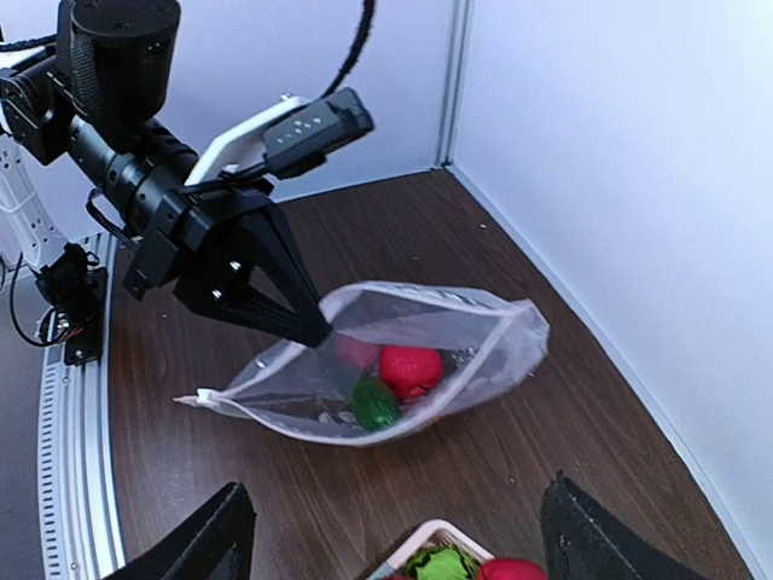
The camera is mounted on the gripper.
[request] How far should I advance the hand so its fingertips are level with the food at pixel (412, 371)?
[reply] Approximately 31.6cm
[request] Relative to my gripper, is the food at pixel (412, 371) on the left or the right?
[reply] Right
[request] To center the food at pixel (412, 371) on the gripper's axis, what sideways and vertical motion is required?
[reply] Right 2.0cm; down 18.1cm
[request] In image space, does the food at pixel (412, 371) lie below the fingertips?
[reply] No
